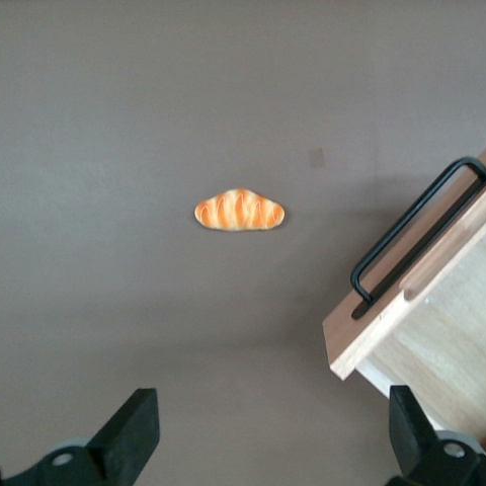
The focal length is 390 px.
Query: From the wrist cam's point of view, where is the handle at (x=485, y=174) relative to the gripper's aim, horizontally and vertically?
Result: Right by 18.4 centimeters, up by 8.6 centimeters.
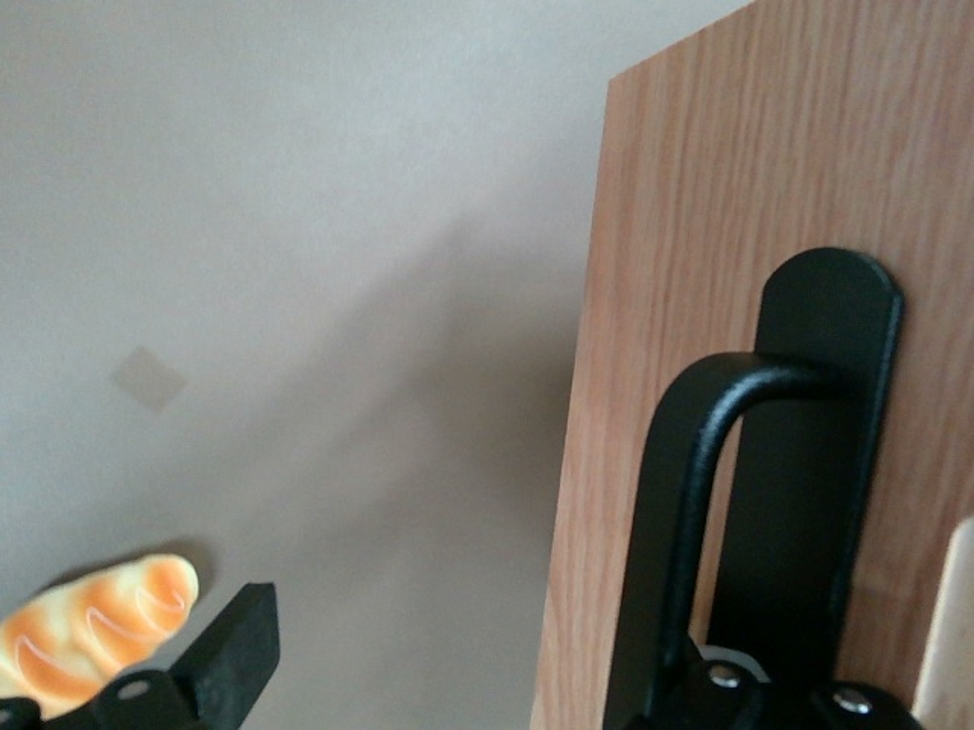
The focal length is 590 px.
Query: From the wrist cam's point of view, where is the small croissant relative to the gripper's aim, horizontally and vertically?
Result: Left by 19.2 centimeters, down by 9.8 centimeters.
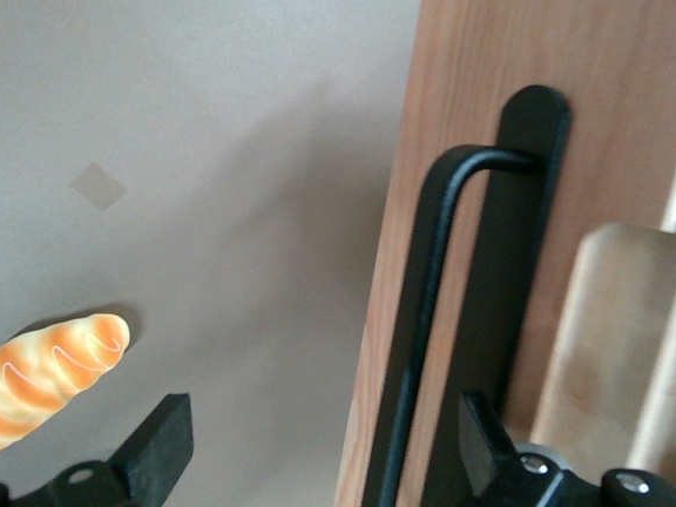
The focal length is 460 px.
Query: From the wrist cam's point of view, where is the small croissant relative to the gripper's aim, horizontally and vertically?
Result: Left by 21.9 centimeters, down by 7.7 centimeters.
